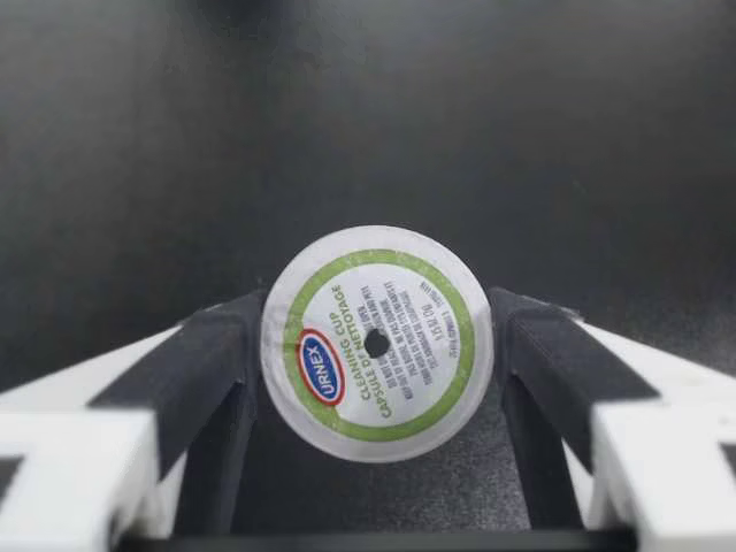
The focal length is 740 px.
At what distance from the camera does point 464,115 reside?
1.184ft

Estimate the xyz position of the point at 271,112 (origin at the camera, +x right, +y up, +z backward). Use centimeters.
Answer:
(-5.7, 7.7, -35.3)

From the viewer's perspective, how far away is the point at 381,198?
0.335 meters

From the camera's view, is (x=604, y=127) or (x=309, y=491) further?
(x=604, y=127)

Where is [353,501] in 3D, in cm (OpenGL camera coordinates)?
(-1.4, -8.6, -27.2)

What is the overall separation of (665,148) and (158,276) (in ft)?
0.808

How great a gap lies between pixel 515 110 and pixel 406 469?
186mm

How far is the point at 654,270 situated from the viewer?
12.89 inches

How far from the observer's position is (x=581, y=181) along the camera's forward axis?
1.140ft

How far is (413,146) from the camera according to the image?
350 mm

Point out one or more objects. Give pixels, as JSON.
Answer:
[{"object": "capsule", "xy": [378, 343]}]

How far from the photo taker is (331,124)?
1.156ft

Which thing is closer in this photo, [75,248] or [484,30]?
[75,248]

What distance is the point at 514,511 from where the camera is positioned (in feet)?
0.901

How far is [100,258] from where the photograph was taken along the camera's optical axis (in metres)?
0.311

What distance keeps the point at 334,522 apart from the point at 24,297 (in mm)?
157

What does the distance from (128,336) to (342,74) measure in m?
0.166
